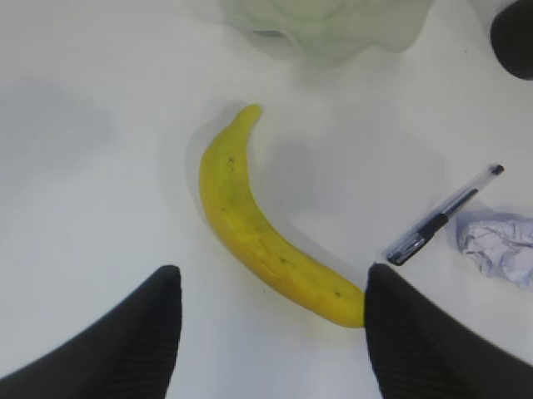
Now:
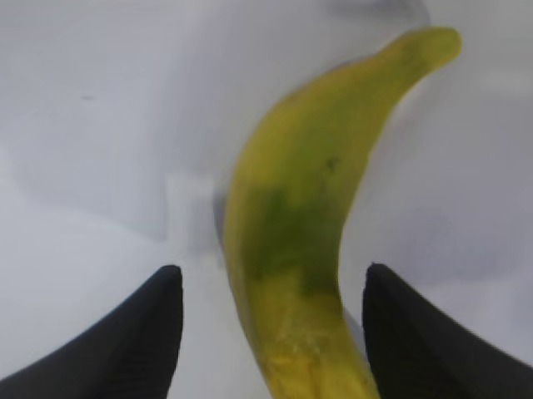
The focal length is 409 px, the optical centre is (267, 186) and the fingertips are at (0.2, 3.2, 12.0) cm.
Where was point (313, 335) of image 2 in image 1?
[254, 225]
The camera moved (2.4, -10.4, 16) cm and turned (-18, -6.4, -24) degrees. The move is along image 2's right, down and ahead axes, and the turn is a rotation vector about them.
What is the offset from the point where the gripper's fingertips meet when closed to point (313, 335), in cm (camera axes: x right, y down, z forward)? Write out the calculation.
Match in image 1: (254, 225)
Lens distortion: small
With the camera's turn undone = (254, 225) rotated by (18, 6.4, 24) degrees = (311, 99)
Parallax in y = 99 - 335 = -236 px
Pixels from centre = 99 - 186 = -87 px
Depth = (focal length * move down - pixels from centre * move ahead) / parallax = (409 * (-10.4) - (-87) * 16) / (-236) = (-4253.6 - (-1392)) / (-236) = -2861.6 / (-236) = 12.1 cm
Right of the camera = (x - centre x) * depth / focal length = (313 - 267) * 12.1 / 409 = 1.4 cm
Down from the camera = (y - centre y) * depth / focal length = (335 - 186) * 12.1 / 409 = 4.4 cm
From the fingertips = (right, down, depth) - fingertips = (1.4, 4.4, 12.1) - (0.2, 3.2, 12.0) = (1.2, 1.2, 0.1) cm
Would the fingertips close on that exact spot? maybe
